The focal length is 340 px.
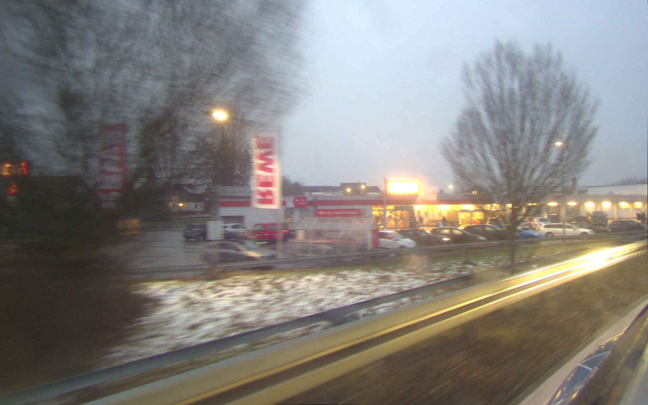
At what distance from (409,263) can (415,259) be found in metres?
1.32

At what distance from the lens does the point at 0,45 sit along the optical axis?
6.28 feet

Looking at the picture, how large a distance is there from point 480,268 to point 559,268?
3.94 metres

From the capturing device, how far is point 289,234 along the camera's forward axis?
34765 mm

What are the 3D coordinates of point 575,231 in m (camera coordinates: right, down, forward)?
(23.36, 2.90, 30.53)

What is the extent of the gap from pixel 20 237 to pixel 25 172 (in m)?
1.34

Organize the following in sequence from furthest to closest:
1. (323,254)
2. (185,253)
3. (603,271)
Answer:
1. (185,253)
2. (323,254)
3. (603,271)

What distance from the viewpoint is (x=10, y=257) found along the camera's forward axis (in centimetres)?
355

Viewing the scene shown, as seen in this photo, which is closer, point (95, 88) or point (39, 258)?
point (95, 88)

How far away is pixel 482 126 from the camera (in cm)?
1219

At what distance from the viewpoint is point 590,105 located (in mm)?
10207

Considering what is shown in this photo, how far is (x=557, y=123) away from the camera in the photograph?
11308mm

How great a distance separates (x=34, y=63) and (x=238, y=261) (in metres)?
15.3

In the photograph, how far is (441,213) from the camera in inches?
2142

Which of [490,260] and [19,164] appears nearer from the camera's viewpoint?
[19,164]

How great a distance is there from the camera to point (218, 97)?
2.83 meters

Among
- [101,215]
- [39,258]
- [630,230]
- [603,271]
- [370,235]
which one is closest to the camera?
[39,258]

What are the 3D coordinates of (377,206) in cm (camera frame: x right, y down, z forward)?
(867, 106, 5035)

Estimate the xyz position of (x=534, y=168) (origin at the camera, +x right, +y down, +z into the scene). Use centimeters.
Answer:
(743, -100, 1158)

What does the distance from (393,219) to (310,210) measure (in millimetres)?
16223

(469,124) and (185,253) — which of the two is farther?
(185,253)

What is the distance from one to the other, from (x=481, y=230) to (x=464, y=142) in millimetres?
16702

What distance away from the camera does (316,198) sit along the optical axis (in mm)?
46354
